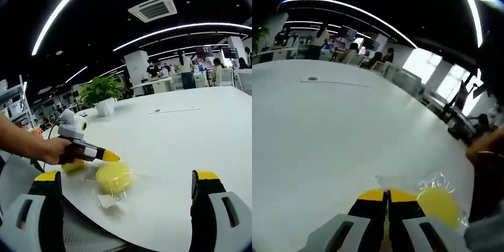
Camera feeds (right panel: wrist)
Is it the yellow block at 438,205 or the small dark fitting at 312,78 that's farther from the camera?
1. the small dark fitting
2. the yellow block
1
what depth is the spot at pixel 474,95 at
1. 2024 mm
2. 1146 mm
2
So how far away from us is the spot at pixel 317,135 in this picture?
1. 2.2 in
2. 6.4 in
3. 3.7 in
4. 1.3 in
2
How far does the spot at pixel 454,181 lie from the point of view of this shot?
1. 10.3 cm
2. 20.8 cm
2
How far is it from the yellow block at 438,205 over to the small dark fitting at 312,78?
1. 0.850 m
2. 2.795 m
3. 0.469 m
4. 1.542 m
3
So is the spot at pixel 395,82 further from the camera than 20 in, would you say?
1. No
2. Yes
2
